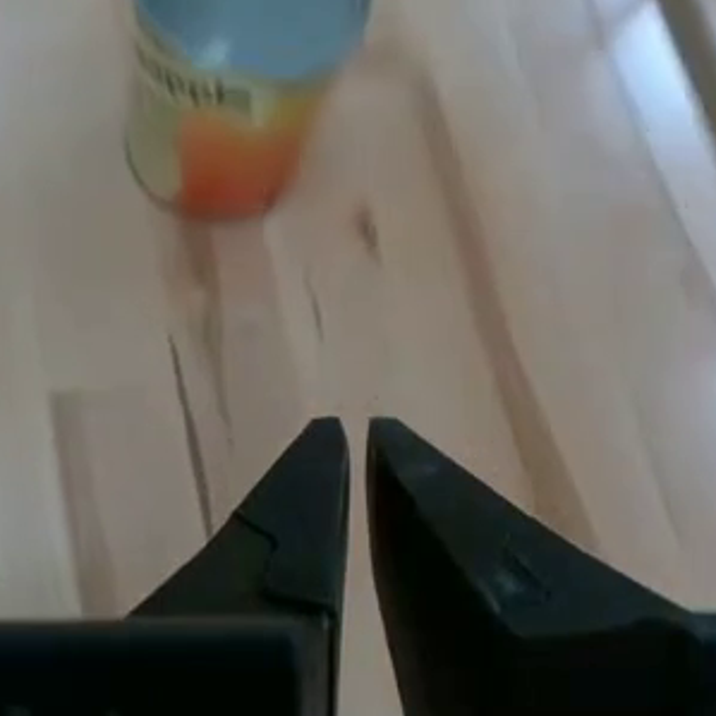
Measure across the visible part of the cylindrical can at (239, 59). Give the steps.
Physical size ≈ 5.7 cm
Endpoints: (137, 59), (341, 59)
Apparent size = 341 − 137 = 204 px
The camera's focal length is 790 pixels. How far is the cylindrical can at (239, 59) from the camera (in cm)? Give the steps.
Depth = focal length × physical size ÷ apparent size = 790 × 5.7 ÷ 204 = 22.1 cm
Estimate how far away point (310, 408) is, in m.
0.28
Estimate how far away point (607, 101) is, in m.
0.35
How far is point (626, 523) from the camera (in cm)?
29.6
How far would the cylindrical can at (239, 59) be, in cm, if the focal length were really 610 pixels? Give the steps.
Depth = focal length × physical size ÷ apparent size = 610 × 5.7 ÷ 204 = 17.0 cm
